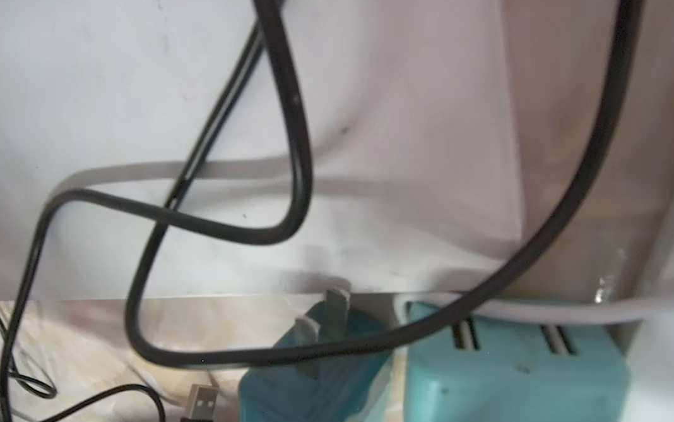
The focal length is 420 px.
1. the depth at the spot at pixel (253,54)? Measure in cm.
The spot at pixel (253,54) has a depth from the camera of 9.0 cm.
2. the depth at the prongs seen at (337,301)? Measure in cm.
The prongs seen at (337,301) has a depth from the camera of 10.5 cm.
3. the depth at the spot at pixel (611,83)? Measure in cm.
The spot at pixel (611,83) has a depth from the camera of 7.9 cm.
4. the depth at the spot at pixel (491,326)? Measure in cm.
The spot at pixel (491,326) has a depth from the camera of 9.1 cm.
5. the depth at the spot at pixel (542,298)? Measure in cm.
The spot at pixel (542,298) has a depth from the camera of 10.1 cm.
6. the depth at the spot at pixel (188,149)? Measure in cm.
The spot at pixel (188,149) has a depth from the camera of 10.7 cm.
